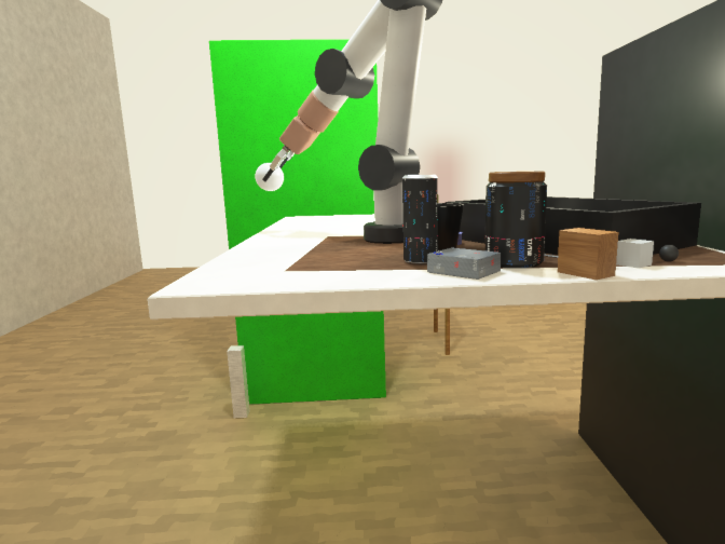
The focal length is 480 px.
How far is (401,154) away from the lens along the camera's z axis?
3.052 feet

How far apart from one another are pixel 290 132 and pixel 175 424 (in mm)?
1454

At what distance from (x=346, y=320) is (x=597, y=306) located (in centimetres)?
99.3

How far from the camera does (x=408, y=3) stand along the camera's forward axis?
2.726 feet

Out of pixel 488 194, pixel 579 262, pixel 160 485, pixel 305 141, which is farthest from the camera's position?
pixel 160 485

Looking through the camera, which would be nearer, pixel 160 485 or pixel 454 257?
pixel 454 257

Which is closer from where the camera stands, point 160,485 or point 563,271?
point 563,271

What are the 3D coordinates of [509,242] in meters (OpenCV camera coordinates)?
(0.209, -0.043, 0.663)

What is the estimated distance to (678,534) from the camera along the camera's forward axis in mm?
1180

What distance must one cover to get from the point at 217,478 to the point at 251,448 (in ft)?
0.612

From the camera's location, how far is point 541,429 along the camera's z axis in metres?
1.810

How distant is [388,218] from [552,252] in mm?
328

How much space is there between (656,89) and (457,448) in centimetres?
130.6

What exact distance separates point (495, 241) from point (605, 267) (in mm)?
151

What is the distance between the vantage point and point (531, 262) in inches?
26.22

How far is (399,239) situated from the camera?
93.8cm

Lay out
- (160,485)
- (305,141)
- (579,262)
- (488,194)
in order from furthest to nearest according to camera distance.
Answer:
(160,485), (305,141), (488,194), (579,262)

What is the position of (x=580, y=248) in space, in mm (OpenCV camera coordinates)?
(284, -31, 601)

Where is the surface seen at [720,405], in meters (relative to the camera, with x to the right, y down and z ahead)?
(0.800, 0.297, 1.015)

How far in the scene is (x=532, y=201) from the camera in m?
0.648

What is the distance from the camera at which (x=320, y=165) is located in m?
1.924

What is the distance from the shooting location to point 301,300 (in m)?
0.593

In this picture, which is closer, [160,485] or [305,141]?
[305,141]
